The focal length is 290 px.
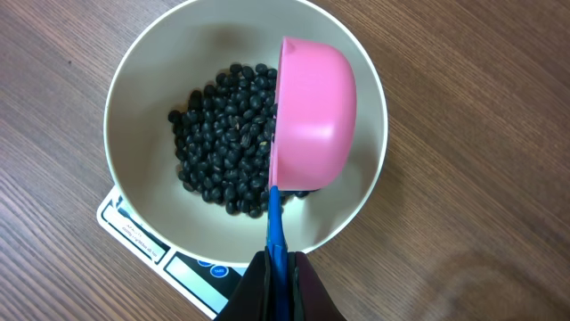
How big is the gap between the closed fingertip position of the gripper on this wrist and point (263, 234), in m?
0.11

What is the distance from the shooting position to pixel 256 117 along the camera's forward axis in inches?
8.87

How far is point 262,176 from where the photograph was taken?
0.718ft

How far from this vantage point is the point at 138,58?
0.18 metres

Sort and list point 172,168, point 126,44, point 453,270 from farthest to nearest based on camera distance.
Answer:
point 126,44 → point 453,270 → point 172,168

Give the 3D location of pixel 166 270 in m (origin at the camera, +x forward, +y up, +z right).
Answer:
(0.246, -0.095, -0.098)

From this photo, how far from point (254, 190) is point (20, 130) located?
241 mm

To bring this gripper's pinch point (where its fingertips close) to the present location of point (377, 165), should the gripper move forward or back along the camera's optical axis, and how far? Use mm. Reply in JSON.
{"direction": "forward", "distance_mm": 74}

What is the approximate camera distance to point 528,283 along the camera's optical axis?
260mm

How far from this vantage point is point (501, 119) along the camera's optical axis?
10.77 inches

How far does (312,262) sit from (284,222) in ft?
0.23

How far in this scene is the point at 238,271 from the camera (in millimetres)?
242

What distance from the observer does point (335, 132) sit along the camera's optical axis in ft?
0.36

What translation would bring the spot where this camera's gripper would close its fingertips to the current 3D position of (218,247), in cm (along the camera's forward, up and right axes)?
(8.3, -1.9, -3.9)

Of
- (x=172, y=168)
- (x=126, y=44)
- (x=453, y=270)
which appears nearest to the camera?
(x=172, y=168)

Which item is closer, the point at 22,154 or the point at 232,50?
the point at 232,50

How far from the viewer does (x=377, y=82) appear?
171mm

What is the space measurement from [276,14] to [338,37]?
0.152ft

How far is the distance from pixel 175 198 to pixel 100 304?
146 mm

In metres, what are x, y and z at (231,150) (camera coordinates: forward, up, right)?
(0.220, 0.007, -0.039)

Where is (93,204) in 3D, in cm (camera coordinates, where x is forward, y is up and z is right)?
(26.7, -4.2, -17.6)

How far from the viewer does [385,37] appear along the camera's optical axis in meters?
0.28

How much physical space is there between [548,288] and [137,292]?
0.37m

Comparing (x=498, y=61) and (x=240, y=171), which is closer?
(x=240, y=171)

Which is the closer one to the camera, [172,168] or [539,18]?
[172,168]

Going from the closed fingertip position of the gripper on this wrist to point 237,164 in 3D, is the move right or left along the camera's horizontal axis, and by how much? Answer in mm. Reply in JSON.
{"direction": "left", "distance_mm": 34}
